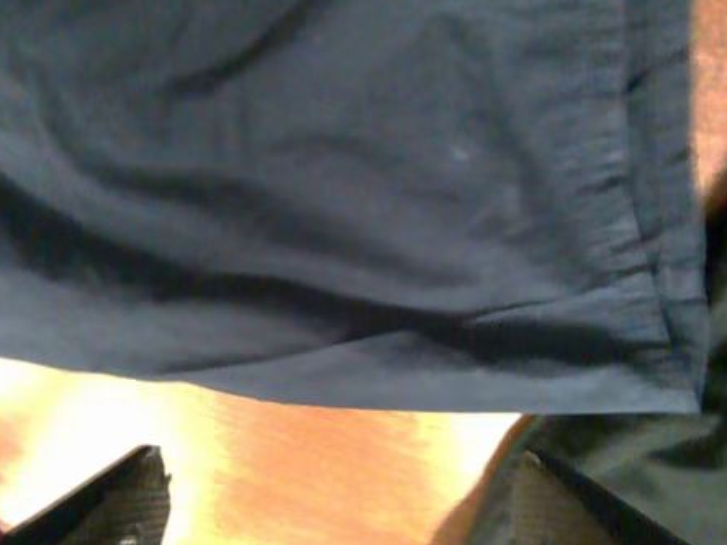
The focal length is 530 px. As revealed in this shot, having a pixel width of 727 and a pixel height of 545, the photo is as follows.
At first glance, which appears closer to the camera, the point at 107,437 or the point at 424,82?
the point at 424,82

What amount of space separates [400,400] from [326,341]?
48 mm

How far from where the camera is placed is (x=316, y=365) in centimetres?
27.3

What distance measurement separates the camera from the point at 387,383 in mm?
266

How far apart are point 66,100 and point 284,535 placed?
0.282m

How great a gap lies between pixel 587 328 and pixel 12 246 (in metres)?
0.304

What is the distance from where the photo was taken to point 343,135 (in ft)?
0.782

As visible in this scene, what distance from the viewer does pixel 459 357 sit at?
252mm

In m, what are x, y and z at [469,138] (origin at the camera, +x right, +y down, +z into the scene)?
(0.044, -0.057, 0.228)

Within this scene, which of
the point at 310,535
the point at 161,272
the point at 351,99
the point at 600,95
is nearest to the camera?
the point at 600,95

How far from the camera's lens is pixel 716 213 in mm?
217

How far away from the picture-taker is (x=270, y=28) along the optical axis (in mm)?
229

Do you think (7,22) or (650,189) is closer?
(650,189)

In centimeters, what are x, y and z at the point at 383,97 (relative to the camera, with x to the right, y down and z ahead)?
(0.9, -7.5, 22.9)

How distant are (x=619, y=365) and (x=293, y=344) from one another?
0.151 metres

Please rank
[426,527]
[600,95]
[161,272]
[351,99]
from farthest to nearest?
[426,527], [161,272], [351,99], [600,95]

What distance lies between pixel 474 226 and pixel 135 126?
169 mm

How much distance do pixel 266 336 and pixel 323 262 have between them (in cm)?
5.1

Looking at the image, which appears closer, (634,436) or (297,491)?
(634,436)

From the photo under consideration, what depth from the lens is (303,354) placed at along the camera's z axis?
0.896 ft

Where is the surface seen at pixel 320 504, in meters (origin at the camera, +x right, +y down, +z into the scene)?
(-0.026, 0.140, 0.317)

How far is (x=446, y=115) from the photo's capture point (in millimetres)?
227

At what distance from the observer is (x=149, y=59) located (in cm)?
24.3
